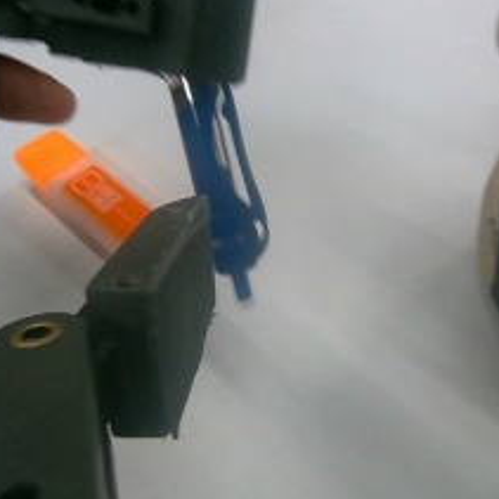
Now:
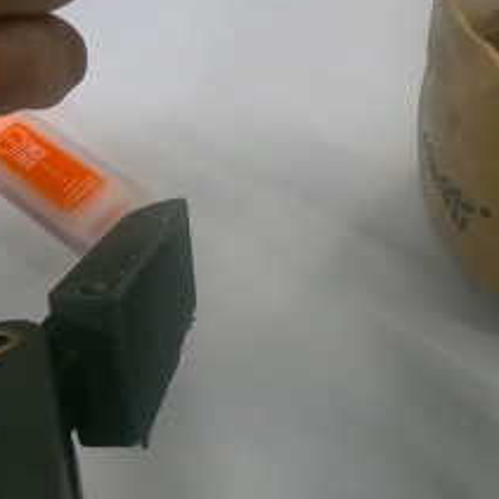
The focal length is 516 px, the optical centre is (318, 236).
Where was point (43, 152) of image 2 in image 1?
[118, 197]
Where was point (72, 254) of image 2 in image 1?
hidden
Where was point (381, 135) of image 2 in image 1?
[438, 208]
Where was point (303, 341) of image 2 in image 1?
[362, 406]
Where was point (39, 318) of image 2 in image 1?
hidden
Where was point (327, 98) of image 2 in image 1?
[386, 166]
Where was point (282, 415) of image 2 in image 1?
[341, 477]
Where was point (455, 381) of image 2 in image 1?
out of view
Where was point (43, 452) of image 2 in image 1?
on the gripper
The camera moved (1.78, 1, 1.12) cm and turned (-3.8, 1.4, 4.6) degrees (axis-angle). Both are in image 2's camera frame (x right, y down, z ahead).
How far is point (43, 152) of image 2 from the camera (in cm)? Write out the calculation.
Match in image 1: (118, 197)
Lens distortion: small
Corrected for the turn = (118, 197) rotated by (3.8, -1.4, -4.6) degrees = (98, 179)
Parallax in x = 98 - 43 = 55 px
Pixels from centre = 98 - 318 = -220 px
Depth = (focal length * move right - pixels from centre * move ahead) / parallax = (516 * 1.78 - (-220) * 1.12) / 55 = (918.48 - (-246.4)) / 55 = 1164.88 / 55 = 21.2 cm
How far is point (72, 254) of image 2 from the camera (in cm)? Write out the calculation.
Match in image 1: hidden, so can't triangulate
Estimated depth ~ 18.9 cm
